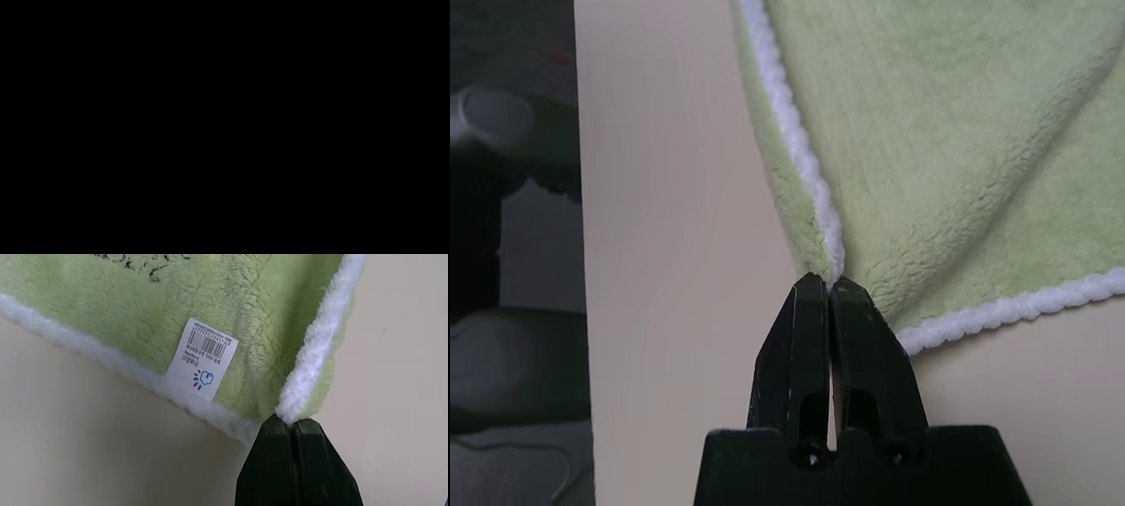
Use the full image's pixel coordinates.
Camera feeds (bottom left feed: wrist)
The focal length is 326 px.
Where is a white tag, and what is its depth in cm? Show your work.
Pixel: (203, 356)
Opposite edges: (177, 348), (225, 371)
Size in the image = √((225 - 177)² + (371 - 348)²) = 53 px
Physical size ≈ 2.4 cm
Distance from the camera = focal length × physical size / size in the image = 326 × 2.4 / 53 = 14.8 cm
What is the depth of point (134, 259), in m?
0.163
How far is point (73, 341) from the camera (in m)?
0.159
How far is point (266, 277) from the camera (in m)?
0.152
